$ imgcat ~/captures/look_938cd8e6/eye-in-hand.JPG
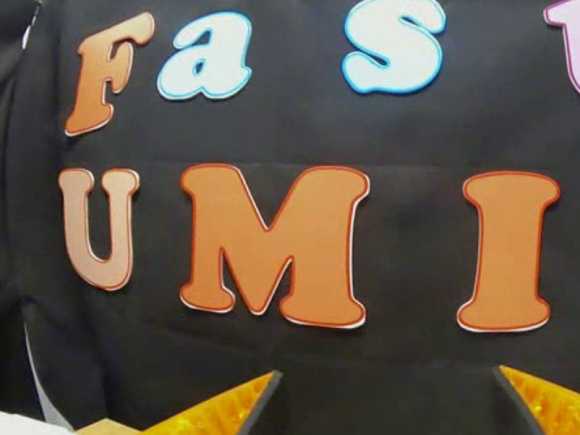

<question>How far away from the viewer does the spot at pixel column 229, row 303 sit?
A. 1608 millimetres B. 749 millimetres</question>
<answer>B. 749 millimetres</answer>
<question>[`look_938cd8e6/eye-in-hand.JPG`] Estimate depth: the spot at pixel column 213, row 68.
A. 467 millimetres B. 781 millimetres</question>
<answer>B. 781 millimetres</answer>
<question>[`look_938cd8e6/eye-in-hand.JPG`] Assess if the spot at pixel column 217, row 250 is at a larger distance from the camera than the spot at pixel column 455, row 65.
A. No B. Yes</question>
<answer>B. Yes</answer>
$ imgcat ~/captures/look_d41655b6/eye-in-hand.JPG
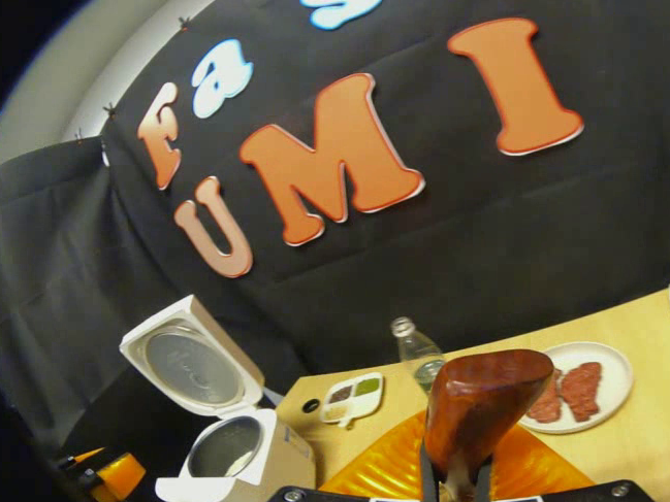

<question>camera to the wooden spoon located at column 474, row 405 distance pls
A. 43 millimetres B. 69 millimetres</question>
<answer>B. 69 millimetres</answer>
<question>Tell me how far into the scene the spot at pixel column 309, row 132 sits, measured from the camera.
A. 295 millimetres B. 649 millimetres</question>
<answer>B. 649 millimetres</answer>
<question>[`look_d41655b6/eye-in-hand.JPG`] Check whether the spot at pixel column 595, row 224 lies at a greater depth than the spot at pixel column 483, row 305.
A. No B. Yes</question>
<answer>A. No</answer>
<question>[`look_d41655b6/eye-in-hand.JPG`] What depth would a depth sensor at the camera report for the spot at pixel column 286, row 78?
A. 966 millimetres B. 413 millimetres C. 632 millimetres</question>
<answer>C. 632 millimetres</answer>
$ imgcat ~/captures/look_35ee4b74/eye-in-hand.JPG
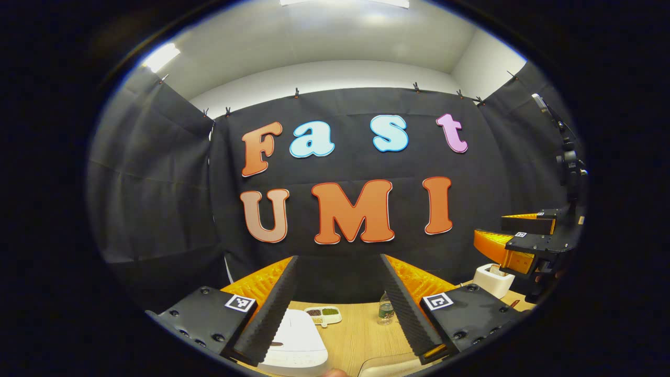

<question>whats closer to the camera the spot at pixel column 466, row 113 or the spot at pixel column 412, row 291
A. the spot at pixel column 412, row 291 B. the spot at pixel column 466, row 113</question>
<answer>A. the spot at pixel column 412, row 291</answer>
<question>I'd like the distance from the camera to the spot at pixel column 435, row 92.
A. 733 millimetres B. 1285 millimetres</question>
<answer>A. 733 millimetres</answer>
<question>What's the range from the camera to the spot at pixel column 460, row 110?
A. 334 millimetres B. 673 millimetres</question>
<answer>B. 673 millimetres</answer>
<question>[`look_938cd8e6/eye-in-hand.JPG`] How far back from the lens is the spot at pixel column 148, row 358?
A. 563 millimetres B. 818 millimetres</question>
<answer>B. 818 millimetres</answer>
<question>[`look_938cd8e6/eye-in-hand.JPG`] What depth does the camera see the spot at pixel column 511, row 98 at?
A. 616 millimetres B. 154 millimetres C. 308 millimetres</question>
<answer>A. 616 millimetres</answer>
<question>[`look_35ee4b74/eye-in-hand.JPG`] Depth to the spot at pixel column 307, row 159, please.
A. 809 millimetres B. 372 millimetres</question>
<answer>A. 809 millimetres</answer>
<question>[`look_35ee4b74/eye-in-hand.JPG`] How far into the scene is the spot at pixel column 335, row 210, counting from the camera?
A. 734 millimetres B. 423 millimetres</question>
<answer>A. 734 millimetres</answer>
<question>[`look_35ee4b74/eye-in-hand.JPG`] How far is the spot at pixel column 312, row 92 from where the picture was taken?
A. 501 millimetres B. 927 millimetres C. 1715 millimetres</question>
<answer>B. 927 millimetres</answer>
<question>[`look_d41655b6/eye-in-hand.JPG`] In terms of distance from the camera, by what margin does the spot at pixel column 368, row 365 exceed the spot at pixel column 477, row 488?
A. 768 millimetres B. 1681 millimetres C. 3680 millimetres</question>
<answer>A. 768 millimetres</answer>
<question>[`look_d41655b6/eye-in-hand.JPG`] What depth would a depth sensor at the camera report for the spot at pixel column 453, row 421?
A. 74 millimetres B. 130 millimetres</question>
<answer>A. 74 millimetres</answer>
